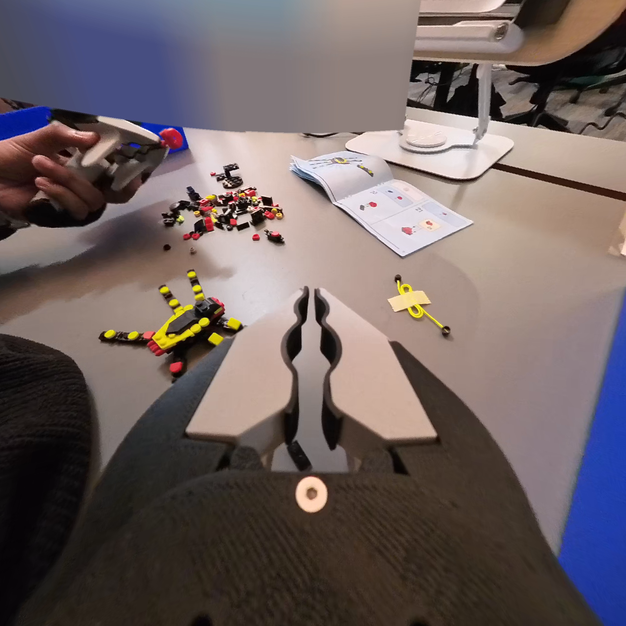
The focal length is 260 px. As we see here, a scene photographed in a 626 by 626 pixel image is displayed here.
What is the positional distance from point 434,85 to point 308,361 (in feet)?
10.248

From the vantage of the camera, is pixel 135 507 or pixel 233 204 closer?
pixel 135 507

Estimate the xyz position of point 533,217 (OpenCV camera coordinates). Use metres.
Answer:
(0.247, -0.106, 0.294)

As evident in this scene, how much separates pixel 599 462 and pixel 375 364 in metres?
0.166

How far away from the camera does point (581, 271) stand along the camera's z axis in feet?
0.786

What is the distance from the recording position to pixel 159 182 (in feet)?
1.429

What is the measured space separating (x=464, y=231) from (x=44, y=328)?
17.30 inches

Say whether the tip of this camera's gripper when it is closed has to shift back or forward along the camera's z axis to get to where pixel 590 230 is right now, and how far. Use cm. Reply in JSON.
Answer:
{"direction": "forward", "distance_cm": 12.0}

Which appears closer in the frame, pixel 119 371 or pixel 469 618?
pixel 469 618

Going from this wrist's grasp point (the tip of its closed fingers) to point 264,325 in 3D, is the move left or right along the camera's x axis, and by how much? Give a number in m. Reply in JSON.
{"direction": "left", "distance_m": 0.019}

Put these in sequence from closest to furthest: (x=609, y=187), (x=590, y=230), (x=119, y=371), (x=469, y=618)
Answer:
(x=469, y=618), (x=119, y=371), (x=590, y=230), (x=609, y=187)

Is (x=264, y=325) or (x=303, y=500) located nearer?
(x=303, y=500)

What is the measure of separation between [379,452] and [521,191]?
1.334 feet

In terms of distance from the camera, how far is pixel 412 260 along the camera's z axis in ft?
0.882

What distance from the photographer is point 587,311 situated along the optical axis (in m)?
0.213

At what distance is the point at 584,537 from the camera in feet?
0.421

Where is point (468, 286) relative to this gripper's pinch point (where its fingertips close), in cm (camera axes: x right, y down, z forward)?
(14.3, -1.0, 8.8)

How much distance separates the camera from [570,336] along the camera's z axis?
20.0 cm

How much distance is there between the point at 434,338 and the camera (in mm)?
210

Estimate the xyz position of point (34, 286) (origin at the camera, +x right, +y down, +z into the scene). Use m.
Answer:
(-0.311, -0.030, 0.292)

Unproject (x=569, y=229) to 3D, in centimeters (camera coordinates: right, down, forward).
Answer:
(27.0, -8.9, 27.7)

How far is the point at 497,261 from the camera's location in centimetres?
25.6

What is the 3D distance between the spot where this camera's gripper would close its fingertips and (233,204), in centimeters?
26.9

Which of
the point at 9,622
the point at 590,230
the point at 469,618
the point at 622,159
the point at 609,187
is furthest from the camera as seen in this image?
the point at 622,159

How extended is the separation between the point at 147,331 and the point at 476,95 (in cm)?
218.2

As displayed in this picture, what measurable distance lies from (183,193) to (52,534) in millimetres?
402

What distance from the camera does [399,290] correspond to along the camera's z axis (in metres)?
0.242
